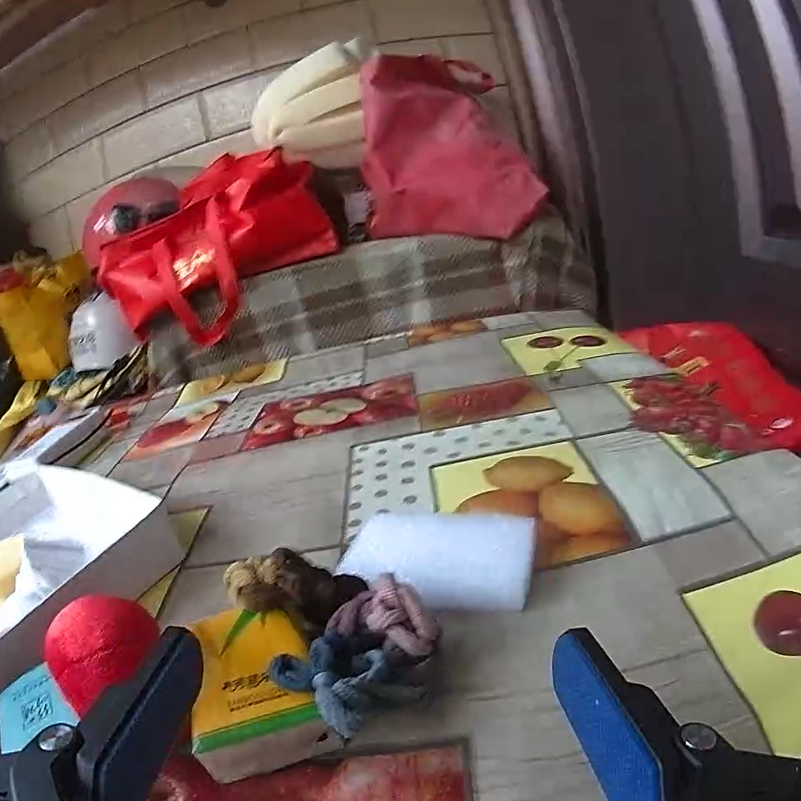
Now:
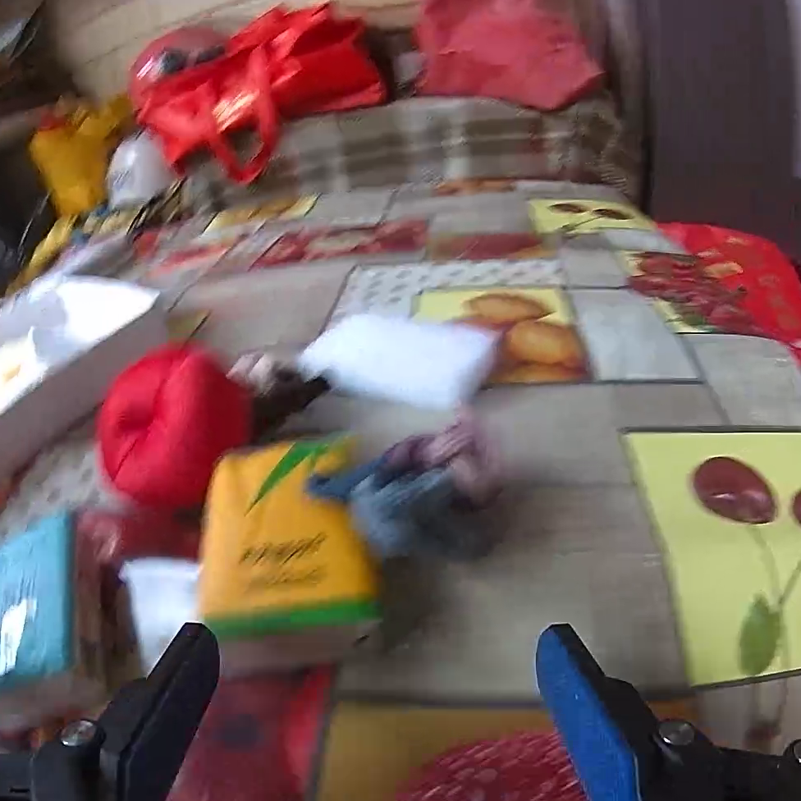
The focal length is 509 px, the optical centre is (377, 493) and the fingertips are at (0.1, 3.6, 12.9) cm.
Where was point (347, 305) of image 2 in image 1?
[360, 492]
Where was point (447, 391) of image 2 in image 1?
[508, 593]
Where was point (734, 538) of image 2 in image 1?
out of view
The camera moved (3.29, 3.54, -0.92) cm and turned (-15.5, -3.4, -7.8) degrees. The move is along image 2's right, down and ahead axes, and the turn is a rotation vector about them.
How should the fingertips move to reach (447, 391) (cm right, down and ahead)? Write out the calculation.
Match in image 1: (508, 593)
Lens distortion: small
Corrected for the turn = (508, 593) rotated by (15.5, 3.4, 7.8) degrees = (532, 474)
Disparity in x = 532 - 447 = 85 px
Pixels from centre = 532 - 377 = 155 px
Depth = (focal length * move right - pixels from centre * move ahead) / disparity = (509 * 3.29 - 155 * (-0.92)) / 85 = (1674.61 - (-142.6)) / 85 = 1817.21 / 85 = 21.4 cm
Right of the camera ~ 3.0 cm
Down from the camera ~ -4.4 cm
Offset = (right, down, depth) - fingertips = (3.0, -4.4, 21.4) - (0.1, 3.6, 12.9) = (2.9, -8.0, 8.5) cm
Would the fingertips close on that exact spot? no
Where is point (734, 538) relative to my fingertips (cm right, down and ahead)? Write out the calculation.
Match in image 1: out of view, so can't triangulate
Estimated depth ~ 14.2 cm
Right of the camera ~ 12.2 cm
Down from the camera ~ 1.5 cm
Offset = (right, down, depth) - fingertips = (12.2, 1.5, 14.2) - (0.1, 3.6, 12.9) = (12.1, -2.1, 1.3) cm
Would the fingertips close on that exact spot? no
